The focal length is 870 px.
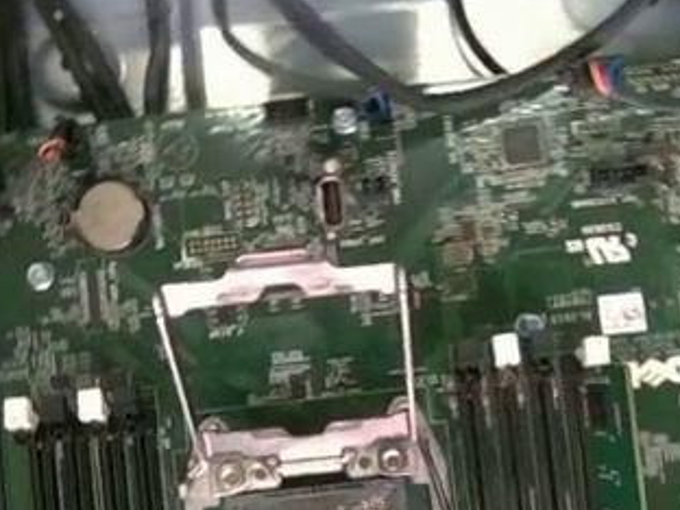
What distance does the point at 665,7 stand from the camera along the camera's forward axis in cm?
27.3

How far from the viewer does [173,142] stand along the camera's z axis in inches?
10.36

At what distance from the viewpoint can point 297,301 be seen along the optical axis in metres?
0.254

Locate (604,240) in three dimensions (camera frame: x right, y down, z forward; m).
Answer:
(0.078, -0.004, 0.252)

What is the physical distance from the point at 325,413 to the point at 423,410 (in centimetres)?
2.8

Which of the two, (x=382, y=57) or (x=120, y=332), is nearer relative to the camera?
(x=120, y=332)

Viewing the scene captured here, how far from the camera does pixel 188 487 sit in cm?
24.5

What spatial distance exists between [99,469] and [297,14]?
13.8 centimetres

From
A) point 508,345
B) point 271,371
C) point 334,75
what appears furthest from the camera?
point 334,75

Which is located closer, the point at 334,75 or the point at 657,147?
the point at 657,147

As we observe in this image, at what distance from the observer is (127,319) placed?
0.256 meters

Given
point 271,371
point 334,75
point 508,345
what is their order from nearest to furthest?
point 508,345
point 271,371
point 334,75

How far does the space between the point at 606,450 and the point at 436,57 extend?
0.430ft

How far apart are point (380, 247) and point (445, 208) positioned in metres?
0.023

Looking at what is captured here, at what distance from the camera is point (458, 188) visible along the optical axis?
0.843 feet

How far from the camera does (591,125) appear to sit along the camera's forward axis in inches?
10.14

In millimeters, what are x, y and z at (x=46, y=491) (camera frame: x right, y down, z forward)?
(-84, 68, 246)

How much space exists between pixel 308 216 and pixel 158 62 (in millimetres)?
73

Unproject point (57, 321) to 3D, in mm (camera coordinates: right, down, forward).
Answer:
(-83, 20, 257)

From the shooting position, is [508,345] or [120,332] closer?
[508,345]

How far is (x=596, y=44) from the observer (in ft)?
0.819

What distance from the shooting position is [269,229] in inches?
10.15

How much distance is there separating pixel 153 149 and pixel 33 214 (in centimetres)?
4.1
